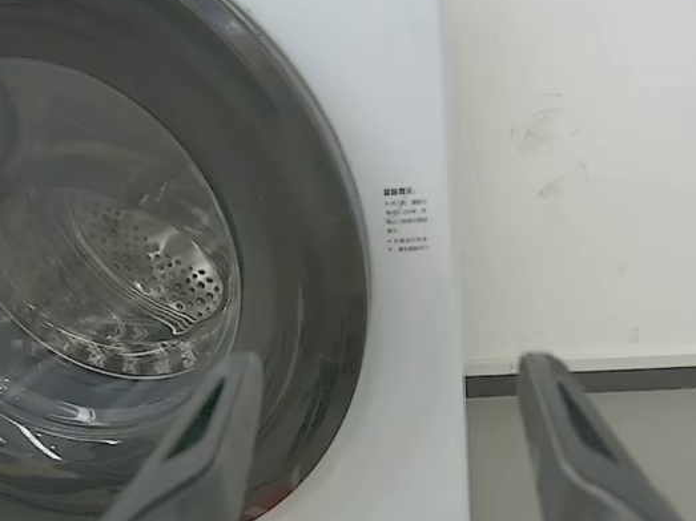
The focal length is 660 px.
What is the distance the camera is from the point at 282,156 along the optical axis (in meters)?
0.42

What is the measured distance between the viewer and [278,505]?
559 millimetres

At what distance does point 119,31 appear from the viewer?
417mm

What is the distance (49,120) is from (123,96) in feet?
0.22

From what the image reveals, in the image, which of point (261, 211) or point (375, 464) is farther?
point (375, 464)

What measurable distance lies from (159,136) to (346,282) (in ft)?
0.59

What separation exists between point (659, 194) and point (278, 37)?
774mm

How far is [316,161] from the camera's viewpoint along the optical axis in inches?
16.17

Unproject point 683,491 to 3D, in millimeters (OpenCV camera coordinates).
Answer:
(462, 316, 855)

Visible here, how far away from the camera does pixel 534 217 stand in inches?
41.38

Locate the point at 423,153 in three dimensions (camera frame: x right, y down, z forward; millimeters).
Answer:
(50, -71, 444)

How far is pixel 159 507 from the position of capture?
7.9cm

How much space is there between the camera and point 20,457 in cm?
54.9

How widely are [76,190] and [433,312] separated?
29.4cm

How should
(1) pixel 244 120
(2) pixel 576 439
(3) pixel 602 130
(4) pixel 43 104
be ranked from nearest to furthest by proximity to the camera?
1. (2) pixel 576 439
2. (1) pixel 244 120
3. (4) pixel 43 104
4. (3) pixel 602 130

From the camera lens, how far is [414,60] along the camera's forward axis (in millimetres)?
427

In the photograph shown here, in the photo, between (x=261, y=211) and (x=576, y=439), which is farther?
(x=261, y=211)

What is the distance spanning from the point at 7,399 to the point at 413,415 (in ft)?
1.18

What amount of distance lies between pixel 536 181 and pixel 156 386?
2.260ft

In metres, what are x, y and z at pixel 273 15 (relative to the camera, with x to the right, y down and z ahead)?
(-0.047, -0.153, 0.432)

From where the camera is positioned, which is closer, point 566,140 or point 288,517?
point 288,517

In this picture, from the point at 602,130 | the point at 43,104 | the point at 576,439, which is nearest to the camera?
the point at 576,439

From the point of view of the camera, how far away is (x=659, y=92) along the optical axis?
3.160 feet
